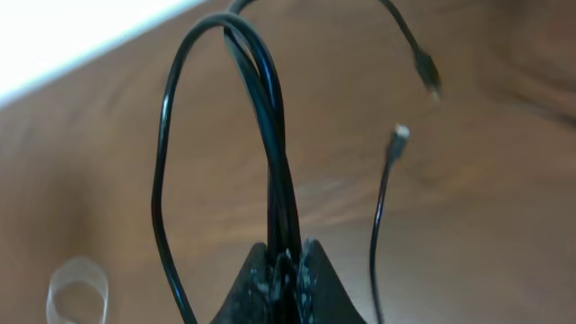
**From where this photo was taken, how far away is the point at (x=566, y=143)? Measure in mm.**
Estimated at 352 mm.

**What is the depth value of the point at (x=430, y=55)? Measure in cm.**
Approximately 40.5 cm.

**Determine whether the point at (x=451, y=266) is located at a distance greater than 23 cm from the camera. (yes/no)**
Yes

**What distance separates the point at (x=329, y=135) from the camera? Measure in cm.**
It's about 43.6 cm away.

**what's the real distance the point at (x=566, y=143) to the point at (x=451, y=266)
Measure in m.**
Approximately 0.163 m.

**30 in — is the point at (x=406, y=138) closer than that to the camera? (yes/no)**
Yes

